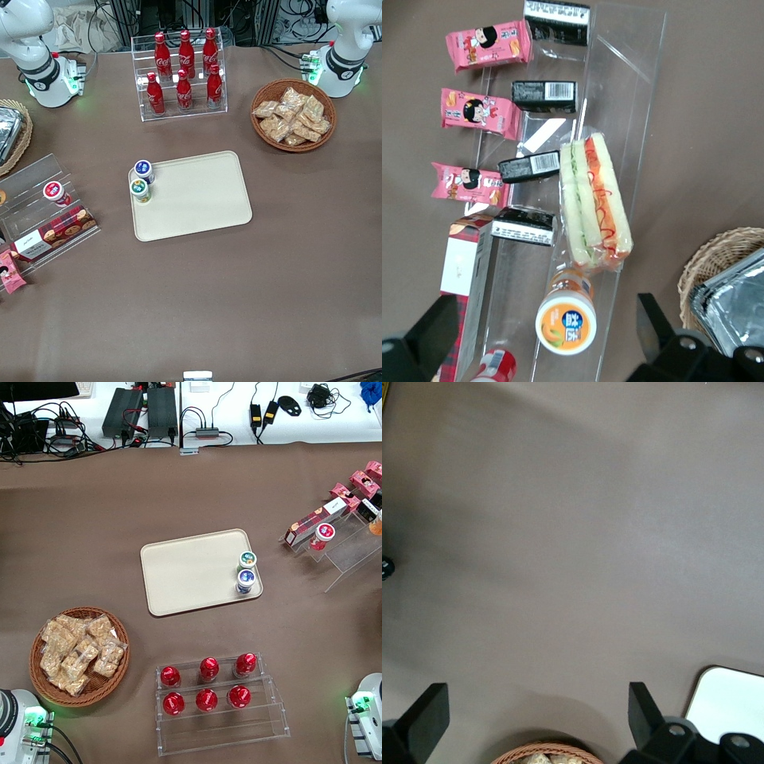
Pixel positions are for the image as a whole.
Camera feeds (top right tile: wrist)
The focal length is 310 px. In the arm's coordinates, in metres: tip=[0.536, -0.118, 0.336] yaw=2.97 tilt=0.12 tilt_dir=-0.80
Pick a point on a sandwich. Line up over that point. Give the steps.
Sandwich: pixel (595, 200)
Spot straight below the gripper: (569, 251)
Gap right in the image ≈ 0.021 m
Gap up in the image ≈ 0.037 m
Image right, in the arm's axes = (cos(yaw), sin(yaw)) = (cos(2.97), sin(2.97)) = (-0.985, 0.171)
Image up, in the arm's axes = (-sin(yaw), cos(yaw)) = (-0.171, -0.985)
Move = gap right × image right + gap up × image up = 0.021 × (-0.985, 0.171) + 0.037 × (-0.171, -0.985) = (-0.027, -0.033) m
Goal = tip + move = (0.536, -0.118) + (-0.027, -0.033) = (0.509, -0.151) m
Length of the move = √((-0.027)² + (-0.033)²) = 0.043 m
Lined up already (within 0.02 m)? 0.043 ≥ 0.02, so no
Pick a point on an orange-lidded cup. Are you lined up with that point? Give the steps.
Orange-lidded cup: pixel (567, 320)
Spot straight below the gripper: (569, 251)
Gap right in the image ≈ -0.007 m
Gap up in the image ≈ -0.067 m
Image right, in the arm's axes = (cos(yaw), sin(yaw)) = (cos(2.97), sin(2.97)) = (-0.985, 0.171)
Image up, in the arm's axes = (-sin(yaw), cos(yaw)) = (-0.171, -0.985)
Move = gap right × image right + gap up × image up = -0.007 × (-0.985, 0.171) + (-0.067) × (-0.171, -0.985) = (0.018, 0.065) m
Goal = tip + move = (0.536, -0.118) + (0.018, 0.065) = (0.554, -0.053) m
Length of the move = √(0.018² + 0.065²) = 0.067 m
Lined up (within 0.02 m)? 0.067 ≥ 0.02, so no
